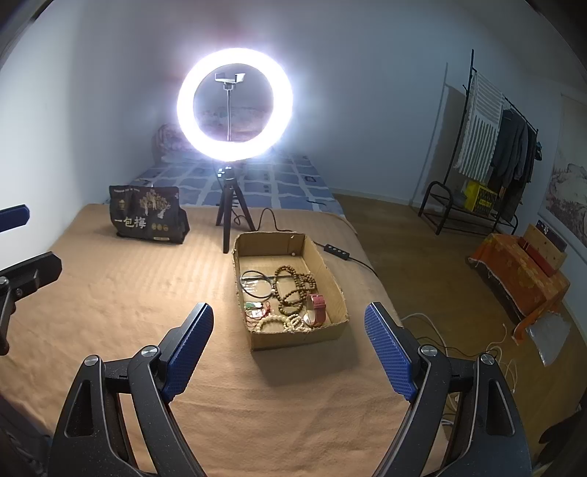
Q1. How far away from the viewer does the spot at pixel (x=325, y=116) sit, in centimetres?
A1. Its depth is about 153.2 cm.

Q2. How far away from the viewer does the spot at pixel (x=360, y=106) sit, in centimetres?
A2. Its depth is about 148.1 cm.

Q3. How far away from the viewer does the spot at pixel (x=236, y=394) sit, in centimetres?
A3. Its depth is about 26.7 cm.

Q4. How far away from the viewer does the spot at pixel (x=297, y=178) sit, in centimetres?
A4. Its depth is about 112.8 cm.

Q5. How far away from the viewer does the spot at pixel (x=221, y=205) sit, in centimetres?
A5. Its depth is about 57.9 cm.

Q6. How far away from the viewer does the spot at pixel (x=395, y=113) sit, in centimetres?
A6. Its depth is about 150.1 cm.

